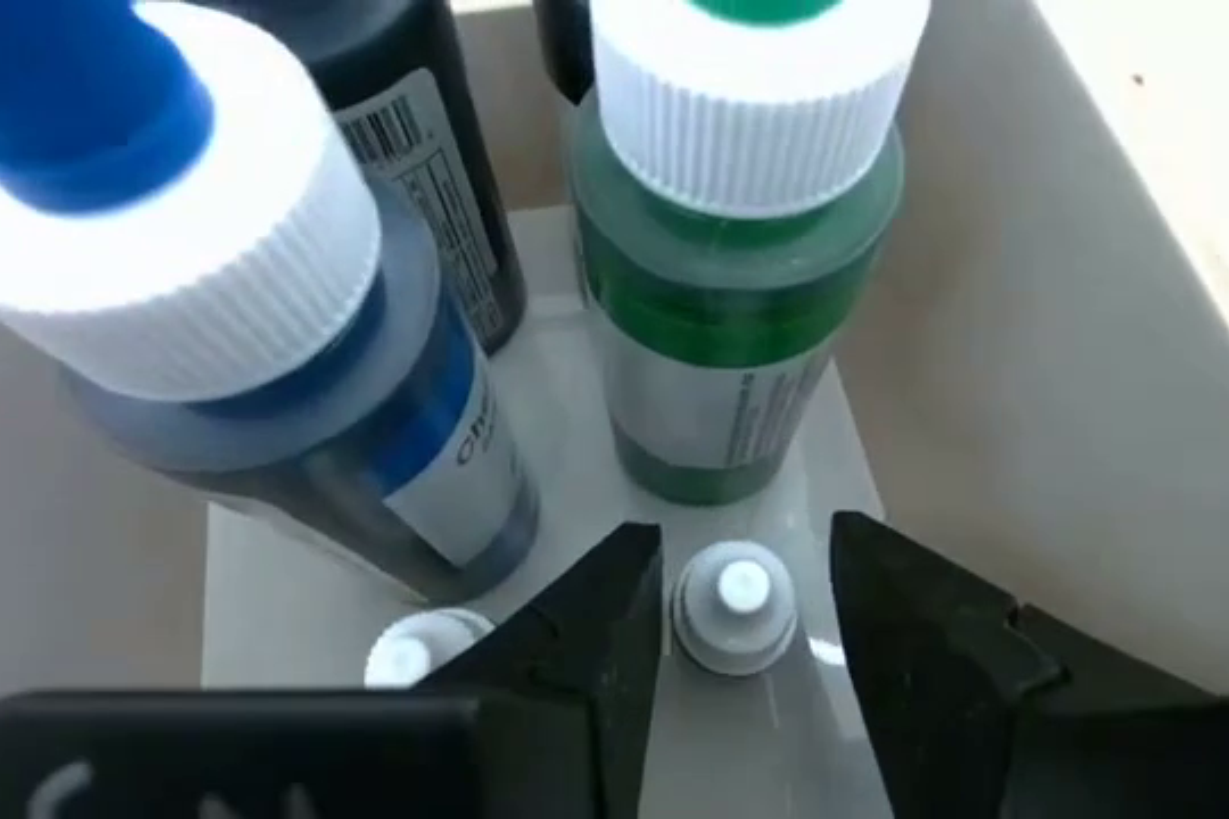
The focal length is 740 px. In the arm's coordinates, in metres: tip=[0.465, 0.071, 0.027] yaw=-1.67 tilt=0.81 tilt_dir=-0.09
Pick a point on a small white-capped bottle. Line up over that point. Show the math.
Small white-capped bottle: pixel (738, 613)
Spot straight below the gripper: (747, 543)
Error right in the picture ≈ -0.001 m
Error up in the picture ≈ -0.011 m
Picture right, in the arm's axes = (cos(yaw), sin(yaw)) = (cos(-1.67), sin(-1.67)) = (-0.099, -0.995)
Picture up, in the arm's axes = (-sin(yaw), cos(yaw)) = (0.995, -0.099)
Move = error right × picture right + error up × picture up = -0.001 × (-0.099, -0.995) + (-0.011) × (0.995, -0.099) = (-0.011, 0.002) m
Target = tip + move = (0.465, 0.071) + (-0.011, 0.002) = (0.454, 0.073) m
Distance to move = √((-0.011)² + 0.002²) = 0.011 m
Lined up already (within 0.02 m)? 0.011 < 0.02, so yes
